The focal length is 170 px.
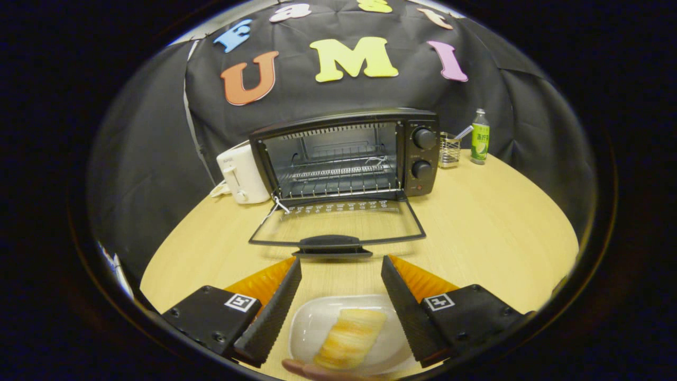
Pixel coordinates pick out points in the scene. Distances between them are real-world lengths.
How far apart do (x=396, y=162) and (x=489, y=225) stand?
0.223 metres

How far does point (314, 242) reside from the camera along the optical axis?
215 millimetres

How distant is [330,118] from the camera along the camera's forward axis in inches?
9.23

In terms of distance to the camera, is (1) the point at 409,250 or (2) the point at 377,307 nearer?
(2) the point at 377,307

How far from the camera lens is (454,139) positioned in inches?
14.29

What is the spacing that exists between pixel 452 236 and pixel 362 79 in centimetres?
66.9

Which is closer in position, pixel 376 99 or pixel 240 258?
pixel 240 258

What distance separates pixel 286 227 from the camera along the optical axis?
12.33 inches

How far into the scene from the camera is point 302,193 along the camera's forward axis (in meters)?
0.340

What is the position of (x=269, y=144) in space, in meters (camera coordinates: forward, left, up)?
(0.281, 0.133, 0.111)

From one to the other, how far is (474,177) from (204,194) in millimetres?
1148

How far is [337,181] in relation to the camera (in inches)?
14.48

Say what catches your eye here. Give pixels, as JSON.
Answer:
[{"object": "desk", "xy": [492, 221]}]

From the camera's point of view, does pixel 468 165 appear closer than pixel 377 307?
No

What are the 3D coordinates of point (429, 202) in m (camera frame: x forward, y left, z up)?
(0.313, -0.172, -0.012)

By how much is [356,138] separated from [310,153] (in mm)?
142

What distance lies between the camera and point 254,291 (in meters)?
0.082

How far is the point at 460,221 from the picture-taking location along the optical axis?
252 millimetres
